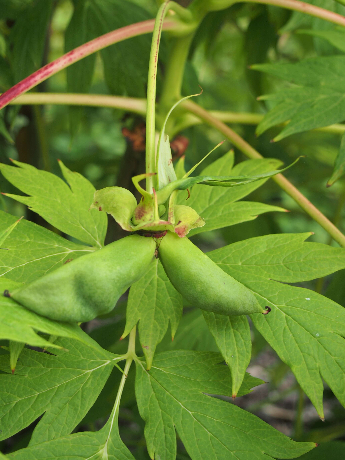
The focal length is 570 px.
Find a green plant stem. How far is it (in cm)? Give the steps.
Pixel: (83, 101)
Opposite edges: (11, 101), (145, 104)
Size in pixels = sqrt((145 - 11)**2 + (104 - 101)**2) = 134 px
Physical size ~ 5.9 cm
Distance from the camera = focal length * physical size / size in pixels = 570 * 5.9 / 134 = 25.1 cm
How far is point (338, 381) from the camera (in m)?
0.184
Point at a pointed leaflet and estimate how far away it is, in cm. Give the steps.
Pixel: (152, 308)
Opposite edges: (147, 367), (158, 260)
Size in pixels = sqrt((158 - 147)**2 + (367 - 260)**2) = 108 px
Physical size ~ 3.8 cm
Distance from the camera = focal length * physical size / size in pixels = 570 * 3.8 / 108 = 20.1 cm
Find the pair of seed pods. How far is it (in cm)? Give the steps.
Pixel: (129, 266)
Opposite edges: (5, 292), (246, 288)
Size in pixels = sqrt((246 - 5)**2 + (292 - 288)**2) = 241 px
Physical size ~ 6.8 cm
Distance from the camera = focal length * physical size / size in pixels = 570 * 6.8 / 241 = 16.1 cm
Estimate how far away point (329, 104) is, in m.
0.242
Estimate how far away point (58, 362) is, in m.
0.193
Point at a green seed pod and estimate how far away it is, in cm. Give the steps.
Pixel: (88, 281)
Opposite edges: (27, 308), (154, 250)
Size in pixels = sqrt((154 - 27)**2 + (308 - 250)**2) = 140 px
Physical size ~ 3.9 cm
Distance from the camera = focal length * physical size / size in pixels = 570 * 3.9 / 140 = 15.9 cm
